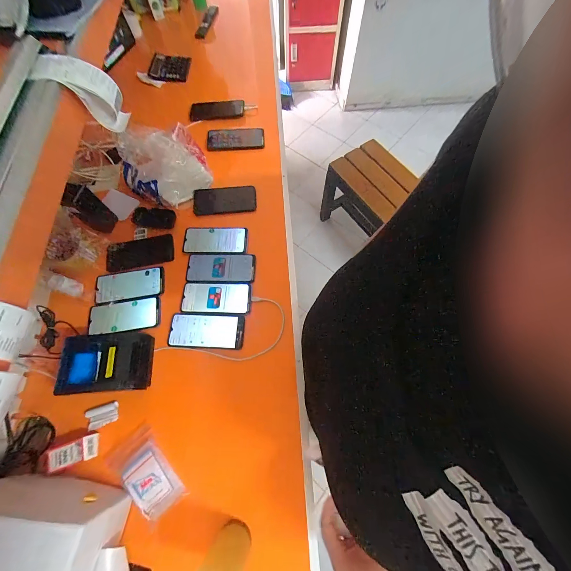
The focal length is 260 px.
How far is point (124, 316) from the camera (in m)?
0.604
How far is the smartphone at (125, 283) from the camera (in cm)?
63.2
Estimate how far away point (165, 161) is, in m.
0.616
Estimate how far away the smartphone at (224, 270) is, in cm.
64.4
